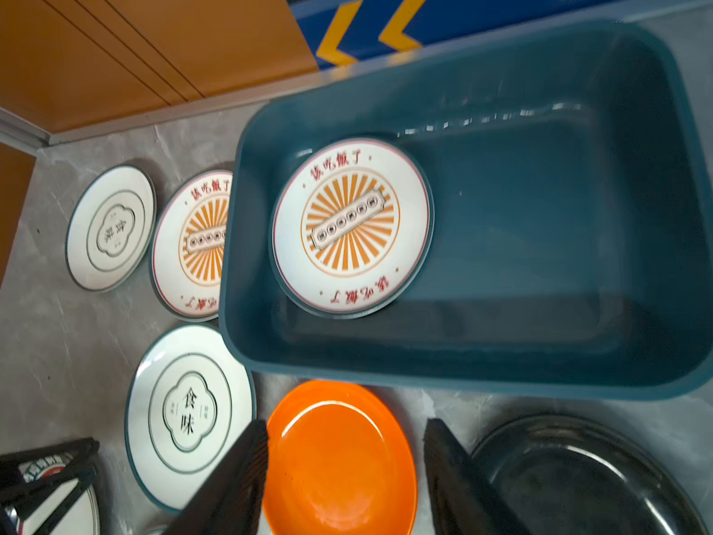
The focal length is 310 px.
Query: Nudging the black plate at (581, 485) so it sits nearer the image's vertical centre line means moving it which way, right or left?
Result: left
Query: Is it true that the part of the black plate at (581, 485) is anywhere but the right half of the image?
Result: no
